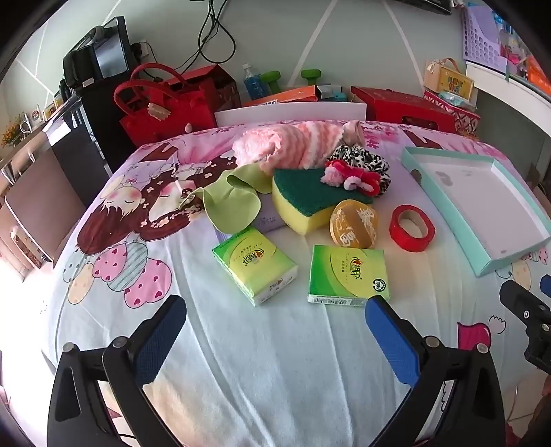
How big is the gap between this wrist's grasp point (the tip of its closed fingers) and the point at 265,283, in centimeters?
3.1

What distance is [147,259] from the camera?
218mm

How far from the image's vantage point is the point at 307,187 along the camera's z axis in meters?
0.199

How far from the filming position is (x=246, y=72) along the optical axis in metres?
0.598

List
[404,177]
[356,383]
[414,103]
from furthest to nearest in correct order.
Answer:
[414,103] > [404,177] > [356,383]

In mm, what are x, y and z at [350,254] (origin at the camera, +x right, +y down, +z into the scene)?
(63, 14, 167)

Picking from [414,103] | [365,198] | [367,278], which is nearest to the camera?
[367,278]

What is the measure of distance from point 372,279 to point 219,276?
13.6 cm

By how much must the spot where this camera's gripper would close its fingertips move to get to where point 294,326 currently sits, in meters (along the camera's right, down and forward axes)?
(0.016, 0.035, 0.024)

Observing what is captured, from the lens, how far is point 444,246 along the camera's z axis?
18.1 cm

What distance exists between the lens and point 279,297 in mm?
173

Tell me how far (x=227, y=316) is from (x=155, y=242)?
0.463 feet

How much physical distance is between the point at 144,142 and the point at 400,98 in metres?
0.857

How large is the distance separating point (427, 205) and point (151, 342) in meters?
0.307

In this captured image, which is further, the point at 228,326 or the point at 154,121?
the point at 154,121

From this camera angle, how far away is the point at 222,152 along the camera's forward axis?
0.371 meters

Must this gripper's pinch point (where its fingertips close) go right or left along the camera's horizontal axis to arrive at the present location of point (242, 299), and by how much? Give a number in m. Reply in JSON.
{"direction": "left", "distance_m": 0.027}

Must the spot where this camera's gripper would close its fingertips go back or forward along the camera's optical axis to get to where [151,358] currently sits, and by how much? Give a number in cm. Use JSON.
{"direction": "back", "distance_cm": 6.7}

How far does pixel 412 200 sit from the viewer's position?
23.3 cm

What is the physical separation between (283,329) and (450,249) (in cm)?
20.0

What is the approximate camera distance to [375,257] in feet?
0.534

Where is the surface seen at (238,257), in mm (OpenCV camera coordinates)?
(-31, 18, 177)

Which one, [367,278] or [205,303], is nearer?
[367,278]

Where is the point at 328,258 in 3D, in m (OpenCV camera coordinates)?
(0.043, 0.017, 0.167)

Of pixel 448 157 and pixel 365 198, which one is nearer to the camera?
pixel 365 198

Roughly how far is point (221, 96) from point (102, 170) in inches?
18.18

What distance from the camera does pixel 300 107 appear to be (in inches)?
18.29
